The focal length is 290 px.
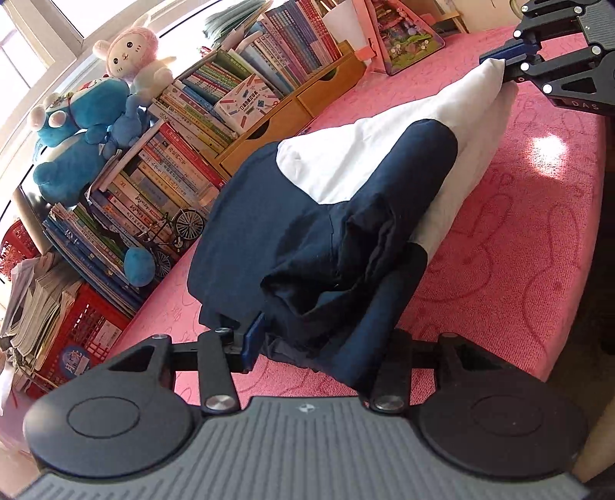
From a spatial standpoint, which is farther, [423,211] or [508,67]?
[508,67]

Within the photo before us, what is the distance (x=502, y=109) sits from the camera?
141 mm

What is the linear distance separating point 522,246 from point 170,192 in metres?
0.61

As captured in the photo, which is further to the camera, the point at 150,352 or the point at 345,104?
the point at 345,104

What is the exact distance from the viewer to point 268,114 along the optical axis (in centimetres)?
58.4

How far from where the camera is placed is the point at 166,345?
3.25 inches

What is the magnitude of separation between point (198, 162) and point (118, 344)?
1.362 ft

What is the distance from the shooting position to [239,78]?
0.60 m

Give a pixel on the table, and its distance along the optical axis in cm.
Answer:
(537, 239), 13.0 cm

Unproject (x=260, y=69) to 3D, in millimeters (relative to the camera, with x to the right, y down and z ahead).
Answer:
(-113, -438, 595)

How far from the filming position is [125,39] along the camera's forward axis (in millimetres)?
443

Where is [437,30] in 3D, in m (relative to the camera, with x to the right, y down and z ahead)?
(0.337, -0.560, 0.519)

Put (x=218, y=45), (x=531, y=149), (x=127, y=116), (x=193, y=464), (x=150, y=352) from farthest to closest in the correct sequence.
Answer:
(x=218, y=45), (x=127, y=116), (x=531, y=149), (x=150, y=352), (x=193, y=464)

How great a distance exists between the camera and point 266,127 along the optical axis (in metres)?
0.59

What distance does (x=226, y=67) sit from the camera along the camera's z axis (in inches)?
22.85

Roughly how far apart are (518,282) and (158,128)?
62.0 cm

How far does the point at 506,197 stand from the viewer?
0.541 ft

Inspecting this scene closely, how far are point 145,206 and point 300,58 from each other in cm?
52.0

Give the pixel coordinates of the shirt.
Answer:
[307, 215]
